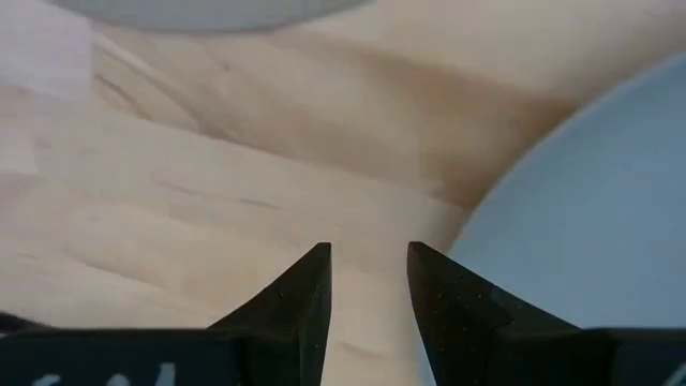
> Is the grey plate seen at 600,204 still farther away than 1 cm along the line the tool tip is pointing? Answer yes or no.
Yes
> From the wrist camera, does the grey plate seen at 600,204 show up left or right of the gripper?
Right
